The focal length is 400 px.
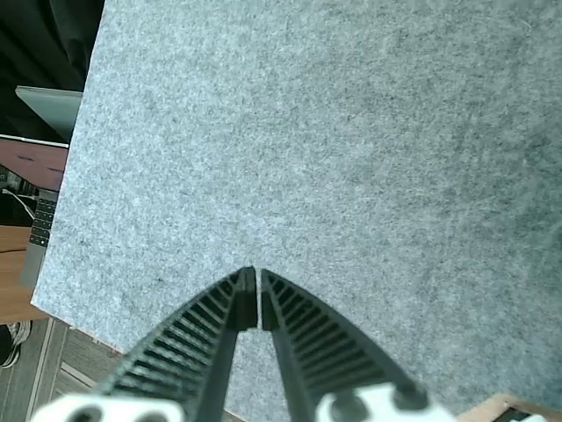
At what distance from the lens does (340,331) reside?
9.6 cm

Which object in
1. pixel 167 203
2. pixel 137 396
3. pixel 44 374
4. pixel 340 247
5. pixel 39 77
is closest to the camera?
pixel 137 396

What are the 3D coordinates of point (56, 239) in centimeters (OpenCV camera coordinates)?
(-23.7, 3.0, 42.4)

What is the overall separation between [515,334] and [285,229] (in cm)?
16.5

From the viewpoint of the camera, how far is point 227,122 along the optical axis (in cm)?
34.1

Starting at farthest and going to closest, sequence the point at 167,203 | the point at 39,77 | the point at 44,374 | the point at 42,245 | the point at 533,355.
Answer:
the point at 44,374 > the point at 42,245 > the point at 39,77 > the point at 167,203 > the point at 533,355

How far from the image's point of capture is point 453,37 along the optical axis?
268mm

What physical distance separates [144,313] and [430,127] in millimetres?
287

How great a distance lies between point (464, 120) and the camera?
26.1cm

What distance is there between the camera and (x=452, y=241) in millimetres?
258

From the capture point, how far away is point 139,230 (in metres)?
0.374

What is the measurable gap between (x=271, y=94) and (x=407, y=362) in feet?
0.736

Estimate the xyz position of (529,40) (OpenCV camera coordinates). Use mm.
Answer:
(156, -107, 248)

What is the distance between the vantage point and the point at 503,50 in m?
0.254

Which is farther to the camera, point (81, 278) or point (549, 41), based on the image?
point (81, 278)

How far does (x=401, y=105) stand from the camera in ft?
0.914

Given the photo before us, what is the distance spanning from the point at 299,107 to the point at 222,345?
24.5 centimetres

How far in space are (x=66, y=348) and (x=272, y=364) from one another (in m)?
1.360

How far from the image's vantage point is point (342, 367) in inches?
3.36

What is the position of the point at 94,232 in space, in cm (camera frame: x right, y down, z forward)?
(-18.6, 2.1, 40.0)

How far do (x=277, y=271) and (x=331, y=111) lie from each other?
13.0 cm

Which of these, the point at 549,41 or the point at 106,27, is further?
the point at 106,27

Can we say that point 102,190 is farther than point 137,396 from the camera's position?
Yes
